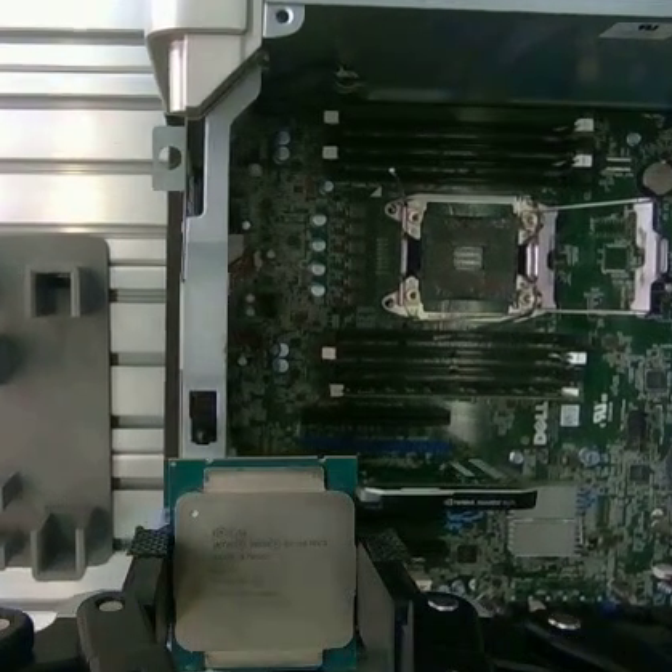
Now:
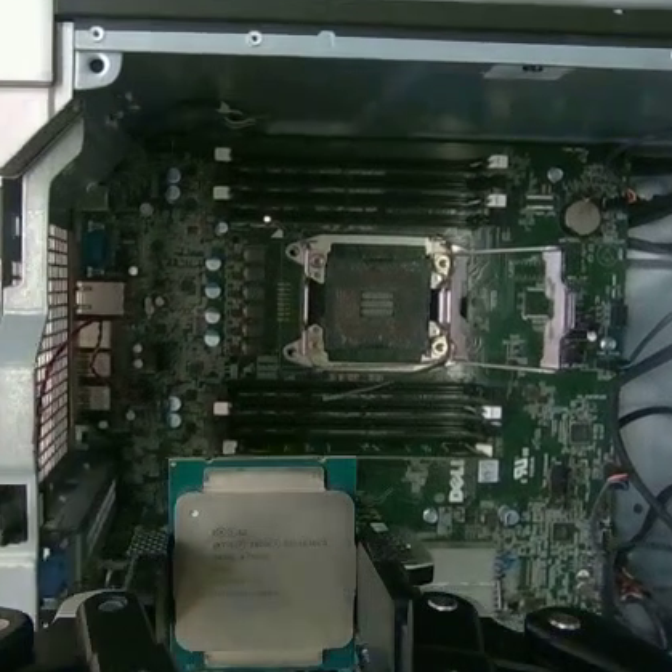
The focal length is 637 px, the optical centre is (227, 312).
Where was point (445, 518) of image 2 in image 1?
[529, 460]
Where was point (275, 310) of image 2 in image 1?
[374, 264]
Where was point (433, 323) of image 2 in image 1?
[521, 276]
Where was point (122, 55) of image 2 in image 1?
[305, 7]
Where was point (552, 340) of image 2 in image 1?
[644, 284]
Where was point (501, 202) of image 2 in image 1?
[587, 162]
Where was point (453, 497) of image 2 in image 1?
[537, 440]
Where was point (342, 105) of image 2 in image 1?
[454, 67]
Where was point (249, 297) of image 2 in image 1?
[351, 251]
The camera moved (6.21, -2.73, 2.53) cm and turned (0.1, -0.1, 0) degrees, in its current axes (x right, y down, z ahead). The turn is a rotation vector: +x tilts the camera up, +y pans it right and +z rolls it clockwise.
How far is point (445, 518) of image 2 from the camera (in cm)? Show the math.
Same point in image 1: (529, 460)
Lens distortion: small
Corrected for the turn = (529, 460) rotated by (-0.1, 0.1, 0) degrees = (530, 461)
Shift in x = 530 - 445 = 85 px
Pixels from centre = 530 - 227 = 303 px
Depth = (focal length * move right - pixels from centre * move ahead) / shift = (637 * 6.21 - 303 * 2.53) / 85 = (3955.77 - 766.59) / 85 = 3189.18 / 85 = 37.5 cm
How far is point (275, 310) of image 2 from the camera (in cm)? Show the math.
Same point in image 1: (374, 264)
Lens distortion: small
Corrected for the turn = (374, 264) rotated by (-0.1, 0.1, 0) degrees = (375, 265)
Shift in x = 375 - 275 = 100 px
Pixels from centre = 375 - 227 = 148 px
Depth = (focal length * move right - pixels from centre * move ahead) / shift = (637 * 6.21 - 148 * 2.53) / 100 = (3955.77 - 374.44) / 100 = 3581.33 / 100 = 35.8 cm
